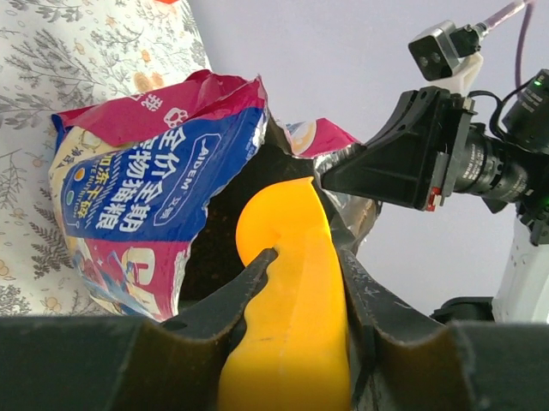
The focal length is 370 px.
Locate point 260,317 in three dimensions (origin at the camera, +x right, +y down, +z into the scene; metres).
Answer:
(-0.003, 0.025, 0.082)

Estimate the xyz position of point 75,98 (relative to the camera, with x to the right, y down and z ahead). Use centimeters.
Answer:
(-23.1, -12.6, 45.5)

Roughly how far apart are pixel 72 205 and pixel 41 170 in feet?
0.443

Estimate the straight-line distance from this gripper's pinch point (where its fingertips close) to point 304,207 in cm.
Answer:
3.2

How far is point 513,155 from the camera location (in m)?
0.314

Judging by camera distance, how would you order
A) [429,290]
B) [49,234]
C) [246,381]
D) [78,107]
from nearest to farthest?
[246,381] < [49,234] < [78,107] < [429,290]

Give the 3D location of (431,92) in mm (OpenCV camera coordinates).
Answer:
(128, -92, 287)

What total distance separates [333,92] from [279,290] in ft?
2.387

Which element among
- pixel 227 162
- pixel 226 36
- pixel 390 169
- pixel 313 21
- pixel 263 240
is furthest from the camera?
pixel 226 36

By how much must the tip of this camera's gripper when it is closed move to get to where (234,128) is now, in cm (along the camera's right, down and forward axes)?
(-3.6, -6.6, 7.4)

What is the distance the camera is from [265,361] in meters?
0.068

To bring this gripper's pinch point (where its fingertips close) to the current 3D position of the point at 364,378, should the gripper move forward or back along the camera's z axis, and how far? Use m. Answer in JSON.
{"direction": "back", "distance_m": 0.078}

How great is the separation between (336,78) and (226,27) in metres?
0.255

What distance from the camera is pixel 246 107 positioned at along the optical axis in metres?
0.227

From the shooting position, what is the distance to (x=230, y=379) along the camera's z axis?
64mm

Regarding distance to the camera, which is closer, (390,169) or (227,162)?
(227,162)

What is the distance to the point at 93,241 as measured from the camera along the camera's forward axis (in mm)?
265

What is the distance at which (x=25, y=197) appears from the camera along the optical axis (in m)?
0.376

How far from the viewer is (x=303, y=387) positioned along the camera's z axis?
2.62 inches

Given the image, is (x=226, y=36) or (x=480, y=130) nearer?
(x=480, y=130)

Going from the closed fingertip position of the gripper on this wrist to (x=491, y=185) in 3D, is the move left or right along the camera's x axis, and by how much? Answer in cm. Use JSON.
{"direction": "right", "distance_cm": 18.7}

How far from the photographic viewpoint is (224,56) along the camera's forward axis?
0.805m

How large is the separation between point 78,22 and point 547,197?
1.867ft

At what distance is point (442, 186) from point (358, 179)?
0.228 ft

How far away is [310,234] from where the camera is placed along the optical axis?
15.5 centimetres

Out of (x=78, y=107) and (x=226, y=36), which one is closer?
(x=78, y=107)

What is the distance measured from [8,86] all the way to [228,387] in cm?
43.4
